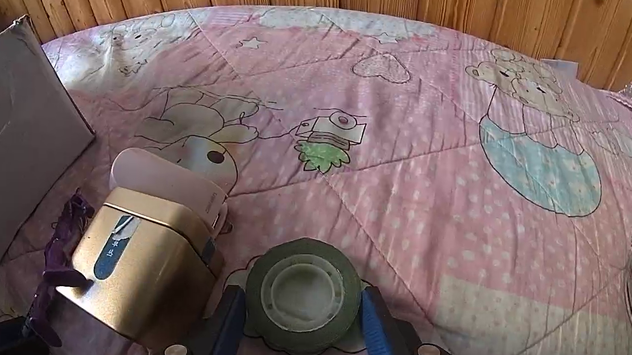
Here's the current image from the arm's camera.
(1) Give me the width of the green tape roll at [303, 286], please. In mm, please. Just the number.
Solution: 47
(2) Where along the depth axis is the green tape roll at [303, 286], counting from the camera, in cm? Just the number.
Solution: 12.4
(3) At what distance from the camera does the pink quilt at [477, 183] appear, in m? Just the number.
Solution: 0.153
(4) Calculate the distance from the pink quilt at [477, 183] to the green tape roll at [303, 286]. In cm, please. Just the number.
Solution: 11.3
